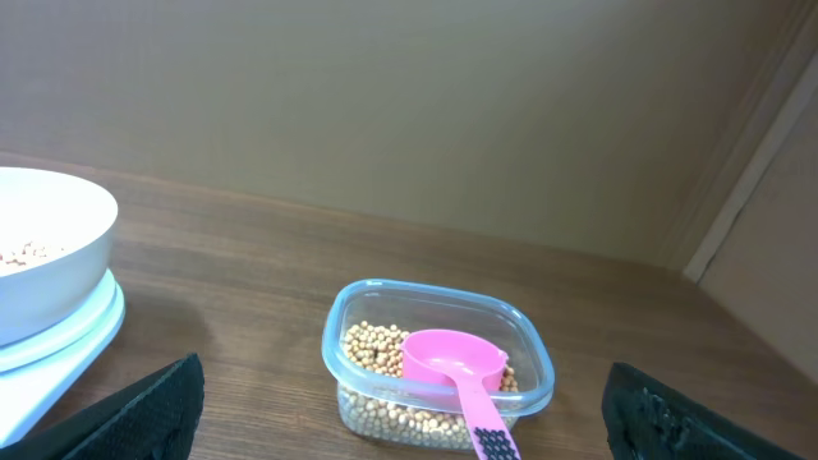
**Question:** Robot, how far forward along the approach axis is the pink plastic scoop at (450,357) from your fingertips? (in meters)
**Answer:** 0.182 meters in the pointing direction.

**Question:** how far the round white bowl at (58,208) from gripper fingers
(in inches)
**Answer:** It's 14.6 inches.

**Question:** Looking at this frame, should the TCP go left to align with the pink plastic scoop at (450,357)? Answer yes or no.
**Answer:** no

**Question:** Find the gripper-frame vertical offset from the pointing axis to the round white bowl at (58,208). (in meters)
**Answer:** Move 0.052 meters down.

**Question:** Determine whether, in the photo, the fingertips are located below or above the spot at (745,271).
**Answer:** The fingertips appear below the spot at (745,271) in the photo.

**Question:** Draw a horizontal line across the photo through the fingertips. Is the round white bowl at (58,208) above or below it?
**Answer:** The round white bowl at (58,208) appears above the fingertips in the photo.

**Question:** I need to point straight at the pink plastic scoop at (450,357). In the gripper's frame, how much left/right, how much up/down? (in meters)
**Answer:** It's 0.034 meters right and 0.155 meters down.

